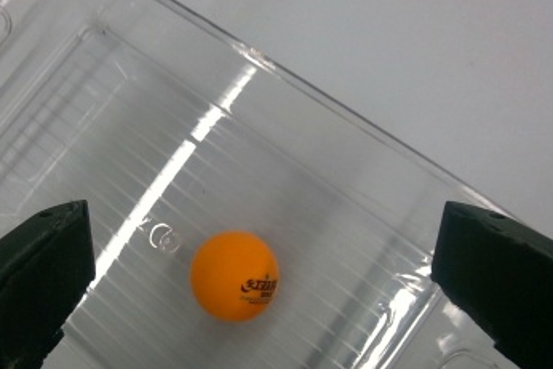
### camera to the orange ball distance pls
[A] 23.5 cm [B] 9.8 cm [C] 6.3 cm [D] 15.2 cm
D

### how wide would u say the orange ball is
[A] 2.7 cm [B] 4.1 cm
B

